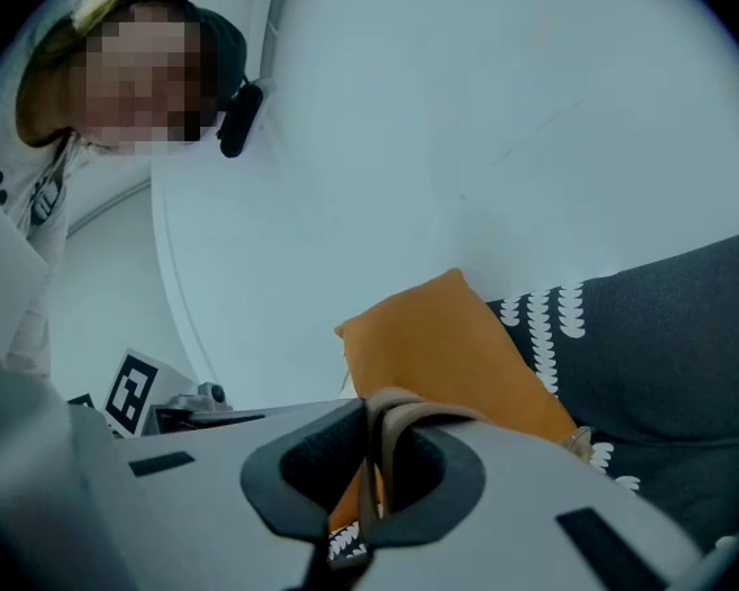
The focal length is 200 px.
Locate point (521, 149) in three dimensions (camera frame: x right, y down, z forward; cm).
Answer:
(31.1, -30.2, 29.6)

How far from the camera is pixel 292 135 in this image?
3.616 feet

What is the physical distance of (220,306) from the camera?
106.9 centimetres

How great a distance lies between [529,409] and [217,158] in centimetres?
220.4

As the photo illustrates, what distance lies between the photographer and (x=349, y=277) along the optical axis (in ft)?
3.64

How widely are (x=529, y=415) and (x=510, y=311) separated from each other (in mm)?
232

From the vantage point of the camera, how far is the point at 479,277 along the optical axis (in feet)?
1.65

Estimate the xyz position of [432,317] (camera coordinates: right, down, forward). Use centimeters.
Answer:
(13.0, 4.4, 39.8)

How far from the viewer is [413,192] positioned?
0.58m

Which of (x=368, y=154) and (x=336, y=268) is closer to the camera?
(x=368, y=154)

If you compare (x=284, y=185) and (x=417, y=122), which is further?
(x=284, y=185)

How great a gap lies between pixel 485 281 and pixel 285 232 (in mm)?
1288

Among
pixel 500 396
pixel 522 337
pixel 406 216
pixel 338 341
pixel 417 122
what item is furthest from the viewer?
pixel 338 341

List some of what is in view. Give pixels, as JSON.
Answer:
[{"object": "tan strap", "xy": [404, 413]}]

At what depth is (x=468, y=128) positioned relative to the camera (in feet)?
1.19

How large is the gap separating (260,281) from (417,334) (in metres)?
1.15

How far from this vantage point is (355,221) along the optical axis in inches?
35.20

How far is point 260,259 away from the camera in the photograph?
3.976 feet
